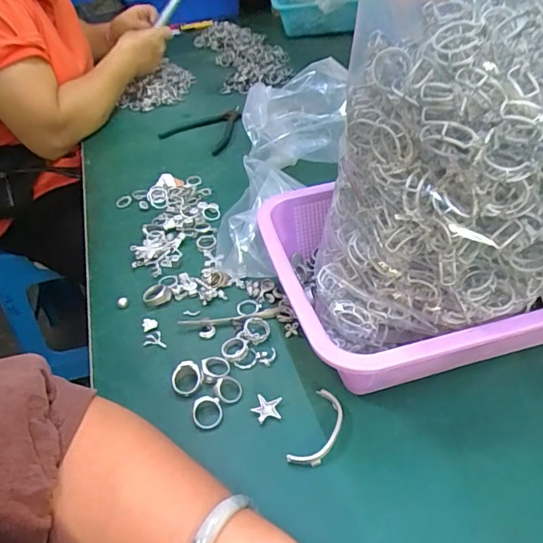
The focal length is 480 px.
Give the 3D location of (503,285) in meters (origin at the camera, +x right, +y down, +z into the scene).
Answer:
(0.162, 0.010, 0.337)

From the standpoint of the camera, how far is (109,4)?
3.563 feet

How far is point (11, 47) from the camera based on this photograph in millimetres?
645

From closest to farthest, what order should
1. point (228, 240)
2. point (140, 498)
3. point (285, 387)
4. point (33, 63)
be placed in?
point (140, 498) → point (285, 387) → point (228, 240) → point (33, 63)

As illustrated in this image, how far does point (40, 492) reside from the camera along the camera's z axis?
25.3cm

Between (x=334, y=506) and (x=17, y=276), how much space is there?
0.899 m

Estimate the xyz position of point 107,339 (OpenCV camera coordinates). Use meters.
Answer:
(-0.154, 0.064, 0.452)

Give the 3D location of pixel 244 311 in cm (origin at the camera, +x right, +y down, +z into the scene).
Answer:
(-2.6, 3.9, 46.4)

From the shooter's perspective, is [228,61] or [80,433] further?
[228,61]

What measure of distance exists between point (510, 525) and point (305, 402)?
15.9 centimetres

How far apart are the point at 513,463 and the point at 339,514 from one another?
0.425 ft

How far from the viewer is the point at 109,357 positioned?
43.8 cm

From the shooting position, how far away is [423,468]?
0.342m

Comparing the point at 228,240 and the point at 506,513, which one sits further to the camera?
the point at 228,240

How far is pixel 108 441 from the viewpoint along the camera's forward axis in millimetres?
293

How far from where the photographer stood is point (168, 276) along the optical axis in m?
0.507

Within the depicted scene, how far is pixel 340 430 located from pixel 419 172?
0.656ft

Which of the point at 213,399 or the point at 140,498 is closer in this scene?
the point at 140,498

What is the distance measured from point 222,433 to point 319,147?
388mm

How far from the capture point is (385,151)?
0.943 feet

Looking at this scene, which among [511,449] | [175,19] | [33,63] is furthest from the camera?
[175,19]

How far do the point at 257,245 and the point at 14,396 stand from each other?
294 millimetres

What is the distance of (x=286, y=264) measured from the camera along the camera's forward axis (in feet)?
1.276
